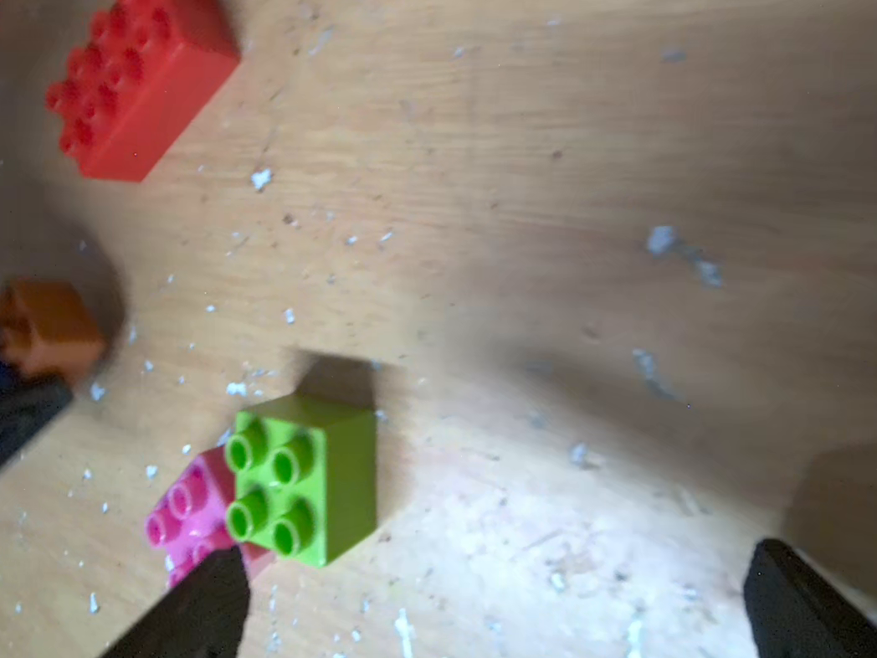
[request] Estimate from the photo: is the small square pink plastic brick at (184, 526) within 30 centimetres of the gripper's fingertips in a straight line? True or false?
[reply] True
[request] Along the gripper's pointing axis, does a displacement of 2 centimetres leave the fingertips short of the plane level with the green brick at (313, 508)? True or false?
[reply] True
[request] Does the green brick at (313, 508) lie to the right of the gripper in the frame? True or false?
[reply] False
